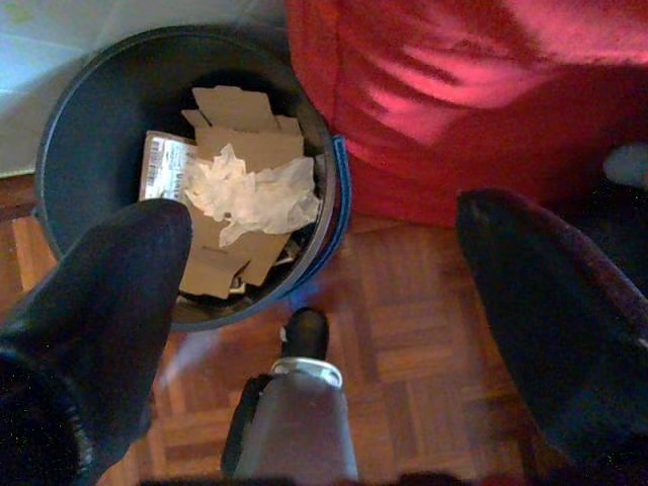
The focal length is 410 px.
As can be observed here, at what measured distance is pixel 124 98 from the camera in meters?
0.434

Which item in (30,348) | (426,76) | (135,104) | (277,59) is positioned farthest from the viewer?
(135,104)

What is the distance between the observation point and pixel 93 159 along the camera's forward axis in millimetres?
445

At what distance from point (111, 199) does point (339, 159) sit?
0.281 m

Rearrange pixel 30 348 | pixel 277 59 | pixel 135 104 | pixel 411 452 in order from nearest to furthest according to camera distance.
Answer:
pixel 30 348 < pixel 277 59 < pixel 135 104 < pixel 411 452

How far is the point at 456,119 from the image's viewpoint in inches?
11.15

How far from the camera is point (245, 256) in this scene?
1.543 feet

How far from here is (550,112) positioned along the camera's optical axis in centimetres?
27.6

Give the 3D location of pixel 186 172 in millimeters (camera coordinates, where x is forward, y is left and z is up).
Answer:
(497, 164, 83)

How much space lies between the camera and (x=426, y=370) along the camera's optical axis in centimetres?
62.1

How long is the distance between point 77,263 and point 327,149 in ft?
1.037

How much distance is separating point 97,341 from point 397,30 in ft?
0.608

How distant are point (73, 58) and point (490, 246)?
44.6 cm

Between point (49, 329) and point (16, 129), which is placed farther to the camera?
point (16, 129)

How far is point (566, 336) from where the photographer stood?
66 millimetres

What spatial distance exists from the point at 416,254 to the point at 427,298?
6.8cm

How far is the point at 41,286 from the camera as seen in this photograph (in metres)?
0.063

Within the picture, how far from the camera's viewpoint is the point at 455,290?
0.615 metres

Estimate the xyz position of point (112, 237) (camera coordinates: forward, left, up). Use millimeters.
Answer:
(73, 37, 1)

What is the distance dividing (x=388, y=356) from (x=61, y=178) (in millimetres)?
487

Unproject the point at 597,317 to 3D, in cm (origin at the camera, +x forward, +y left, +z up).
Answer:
(6.1, -4.1, -1.1)

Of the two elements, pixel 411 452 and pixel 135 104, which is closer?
pixel 135 104

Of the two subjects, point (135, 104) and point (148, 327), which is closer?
point (148, 327)
